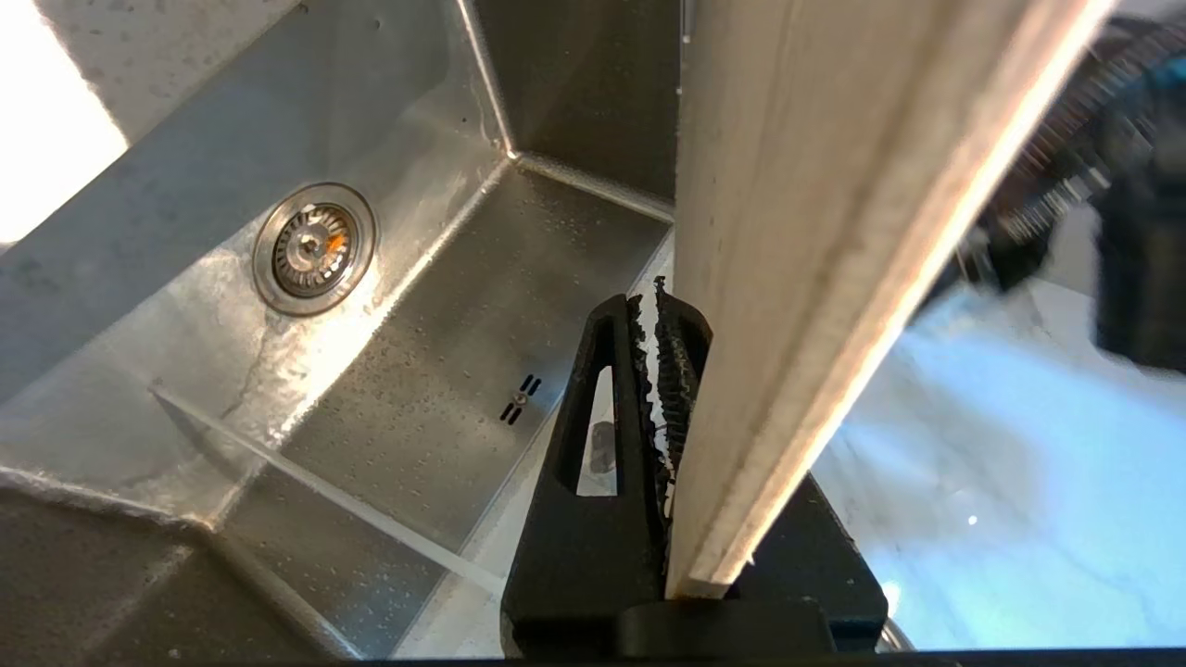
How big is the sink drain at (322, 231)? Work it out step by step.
Real size ≈ 11.4 cm
Opposite edges: (282, 311), (345, 186)
Apparent size = √((345 - 282)² + (311 - 186)²) = 140 px
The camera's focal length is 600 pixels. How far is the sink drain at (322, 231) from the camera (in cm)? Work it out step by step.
Depth = focal length · real size / apparent size = 600 · 11.4 / 140 = 48.9 cm
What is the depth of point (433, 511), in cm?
50.3
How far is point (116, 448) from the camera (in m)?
0.407
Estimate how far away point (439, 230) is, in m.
0.602
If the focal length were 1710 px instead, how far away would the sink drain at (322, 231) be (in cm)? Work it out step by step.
Depth = focal length · real size / apparent size = 1710 · 11.4 / 140 = 139.2 cm
